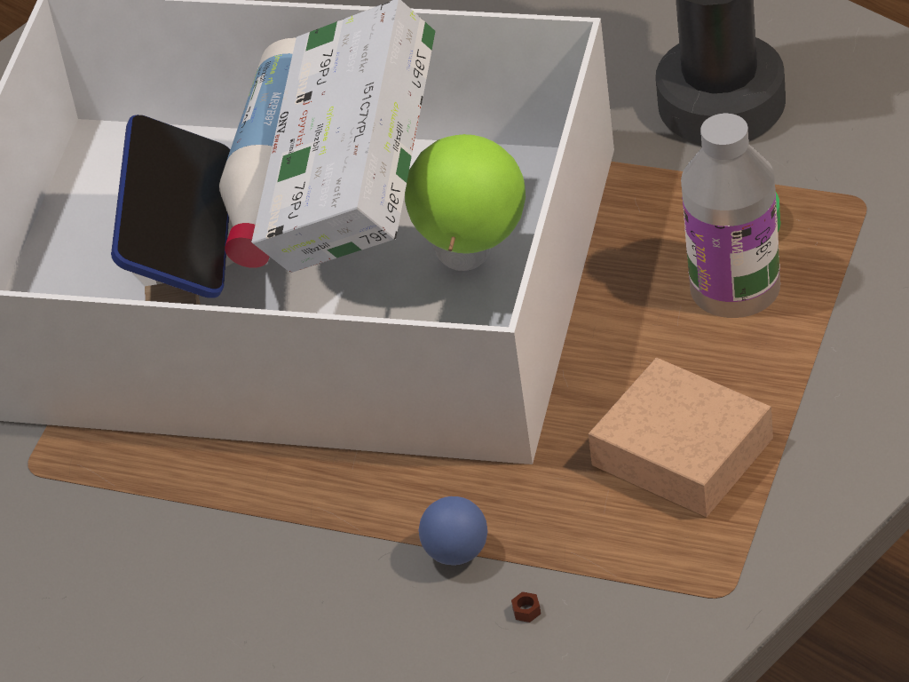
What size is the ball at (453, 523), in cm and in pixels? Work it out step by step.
True size: about 4.2 cm
Edge pixels: (453, 496), (453, 564)
Apparent size = 564 - 496 = 68 px
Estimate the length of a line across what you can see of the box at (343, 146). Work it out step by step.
True size: about 17.7 cm
Edge pixels: (318, 262), (373, 8)
Apparent size = sqrt((373 - 318)^2 + (262 - 8)^2) = 260 px
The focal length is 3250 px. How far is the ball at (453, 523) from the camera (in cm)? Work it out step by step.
Depth = focal length * true size / apparent size = 3250 * 4.2 / 68 = 200.7 cm
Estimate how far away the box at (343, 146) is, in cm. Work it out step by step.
Depth = focal length * true size / apparent size = 3250 * 17.7 / 260 = 221.2 cm
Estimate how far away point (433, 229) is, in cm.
212.5
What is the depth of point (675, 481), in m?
2.025
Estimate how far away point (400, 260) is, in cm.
222.0
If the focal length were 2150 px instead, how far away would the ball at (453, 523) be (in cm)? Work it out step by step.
Depth = focal length * true size / apparent size = 2150 * 4.2 / 68 = 132.8 cm
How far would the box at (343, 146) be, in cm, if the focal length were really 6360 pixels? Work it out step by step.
Depth = focal length * true size / apparent size = 6360 * 17.7 / 260 = 433.0 cm
